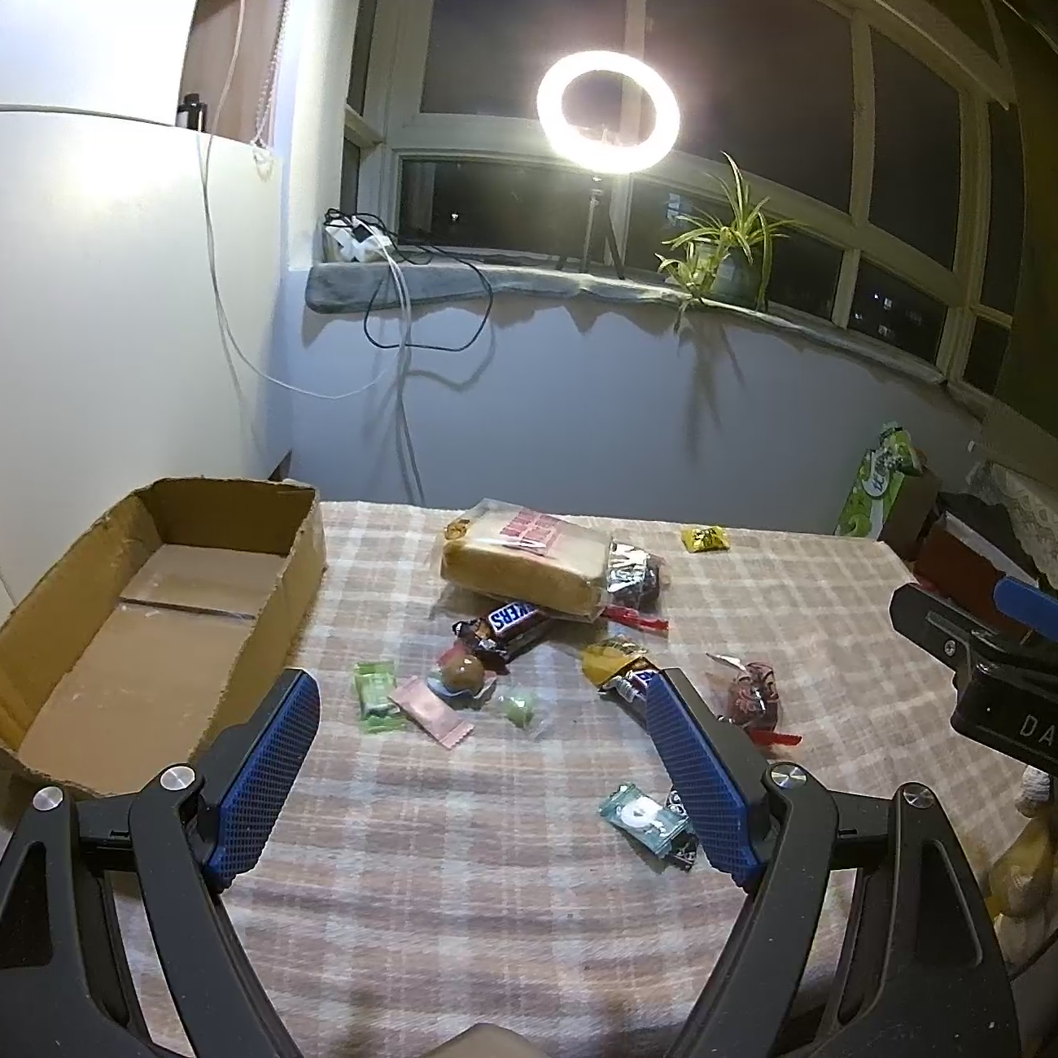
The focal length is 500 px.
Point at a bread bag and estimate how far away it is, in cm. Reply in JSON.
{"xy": [526, 562], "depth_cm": 31.5}
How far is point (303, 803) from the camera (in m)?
0.209
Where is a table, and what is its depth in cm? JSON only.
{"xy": [778, 570], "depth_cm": 40.7}
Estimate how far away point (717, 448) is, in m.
0.823
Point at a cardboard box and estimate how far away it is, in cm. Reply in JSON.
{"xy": [143, 636], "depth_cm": 28.0}
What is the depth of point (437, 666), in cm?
29.7
